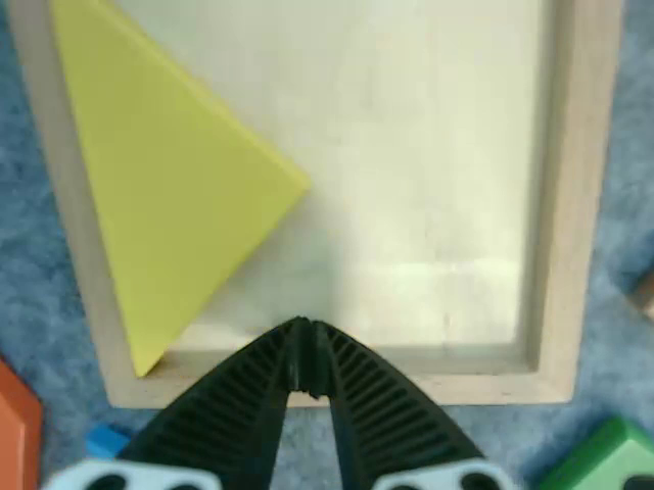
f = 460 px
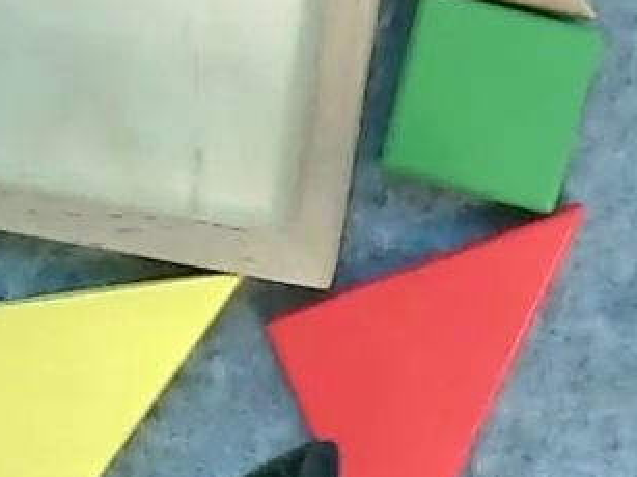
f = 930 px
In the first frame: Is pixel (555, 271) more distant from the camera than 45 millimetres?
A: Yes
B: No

A

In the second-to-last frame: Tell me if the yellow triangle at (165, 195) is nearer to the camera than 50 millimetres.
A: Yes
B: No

B

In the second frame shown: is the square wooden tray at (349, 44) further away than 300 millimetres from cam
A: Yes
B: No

B

